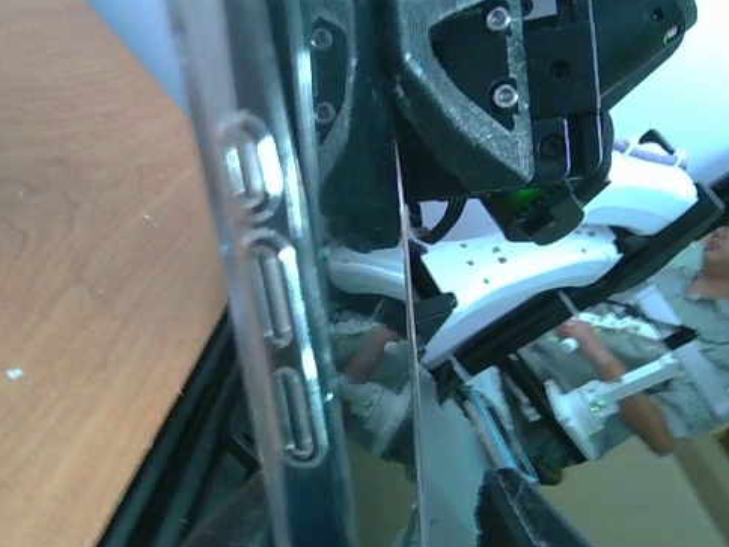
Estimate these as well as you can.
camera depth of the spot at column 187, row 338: 42 centimetres
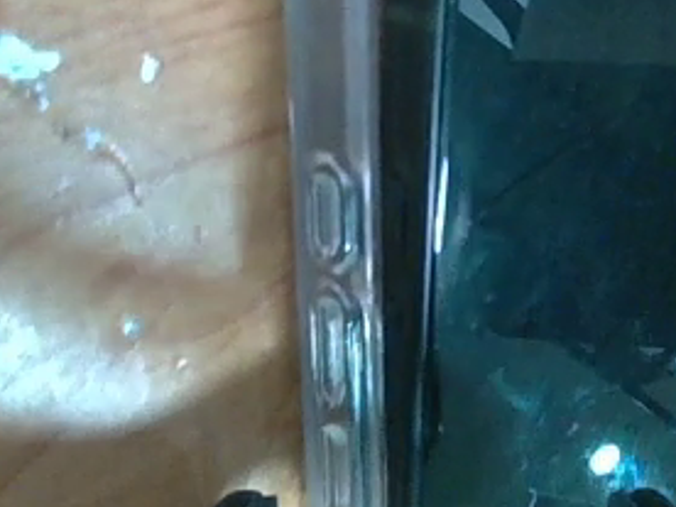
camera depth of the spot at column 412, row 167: 8 centimetres
